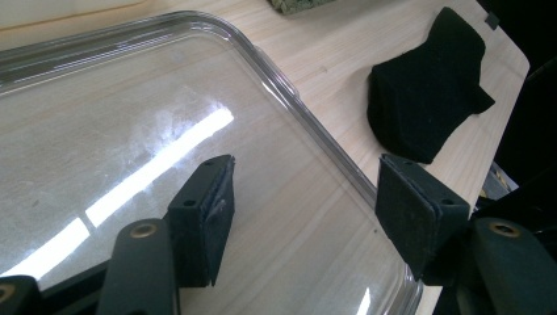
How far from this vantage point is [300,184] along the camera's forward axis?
0.502ft

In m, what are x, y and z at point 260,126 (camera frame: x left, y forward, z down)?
(0.010, 0.157, -0.017)

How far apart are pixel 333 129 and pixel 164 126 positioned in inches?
3.97

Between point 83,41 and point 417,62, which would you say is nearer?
point 83,41

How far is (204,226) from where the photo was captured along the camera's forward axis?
70 millimetres

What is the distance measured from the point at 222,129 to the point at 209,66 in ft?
0.129

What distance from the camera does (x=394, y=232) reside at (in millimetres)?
91

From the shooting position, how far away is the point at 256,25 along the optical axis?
189mm

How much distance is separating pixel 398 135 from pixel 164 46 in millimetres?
152

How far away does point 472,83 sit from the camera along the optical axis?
281mm

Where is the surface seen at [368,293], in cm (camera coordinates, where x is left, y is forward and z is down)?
(-4.5, 14.4, 6.9)

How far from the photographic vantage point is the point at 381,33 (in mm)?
260

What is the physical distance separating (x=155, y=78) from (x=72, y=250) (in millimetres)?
83

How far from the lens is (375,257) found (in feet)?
0.506

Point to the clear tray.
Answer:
(263, 59)

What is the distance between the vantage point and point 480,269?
0.194 feet

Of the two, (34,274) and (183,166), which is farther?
(183,166)

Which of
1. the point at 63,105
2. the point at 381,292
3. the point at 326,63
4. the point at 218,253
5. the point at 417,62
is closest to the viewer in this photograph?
the point at 218,253
